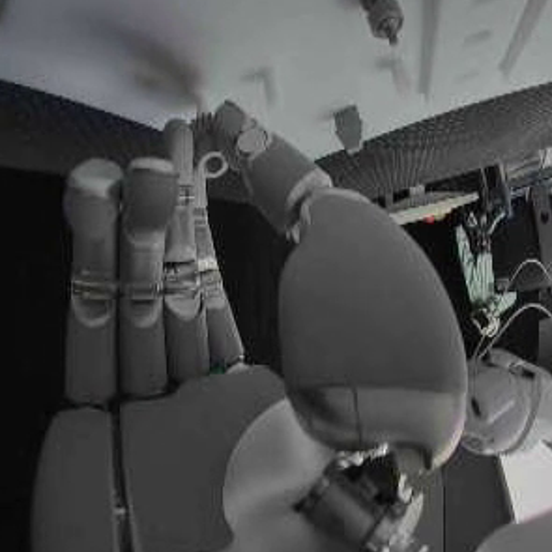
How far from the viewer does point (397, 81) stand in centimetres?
11.6

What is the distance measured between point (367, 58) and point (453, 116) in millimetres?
163

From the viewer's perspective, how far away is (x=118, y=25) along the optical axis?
6.1 centimetres

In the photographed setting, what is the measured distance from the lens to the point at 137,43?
7.3 cm

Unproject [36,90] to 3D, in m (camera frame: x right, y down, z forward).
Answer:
(-0.115, -0.067, 0.070)

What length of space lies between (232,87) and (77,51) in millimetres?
80

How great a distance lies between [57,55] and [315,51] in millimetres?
119

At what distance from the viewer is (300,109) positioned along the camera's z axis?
153 mm

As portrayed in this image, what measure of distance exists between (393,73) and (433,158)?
29.2 centimetres

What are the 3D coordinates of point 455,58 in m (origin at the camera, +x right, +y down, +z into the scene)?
(0.111, -0.096, 0.105)

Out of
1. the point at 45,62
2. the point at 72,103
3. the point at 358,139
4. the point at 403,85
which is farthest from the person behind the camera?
the point at 358,139

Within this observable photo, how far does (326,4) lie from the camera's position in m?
0.075

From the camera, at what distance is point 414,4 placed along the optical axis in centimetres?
7.4

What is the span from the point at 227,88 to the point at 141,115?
54 millimetres

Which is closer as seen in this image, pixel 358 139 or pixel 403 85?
pixel 403 85

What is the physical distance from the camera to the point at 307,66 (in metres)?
0.111

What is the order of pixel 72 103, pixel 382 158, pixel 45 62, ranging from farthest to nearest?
pixel 382 158
pixel 72 103
pixel 45 62

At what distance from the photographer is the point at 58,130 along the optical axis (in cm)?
10.5

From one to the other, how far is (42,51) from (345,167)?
331mm

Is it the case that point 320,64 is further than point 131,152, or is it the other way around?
point 131,152

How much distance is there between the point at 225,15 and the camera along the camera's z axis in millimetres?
73

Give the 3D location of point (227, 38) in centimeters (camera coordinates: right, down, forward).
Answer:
(-1.9, -7.9, 8.4)

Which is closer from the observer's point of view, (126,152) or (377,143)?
(126,152)
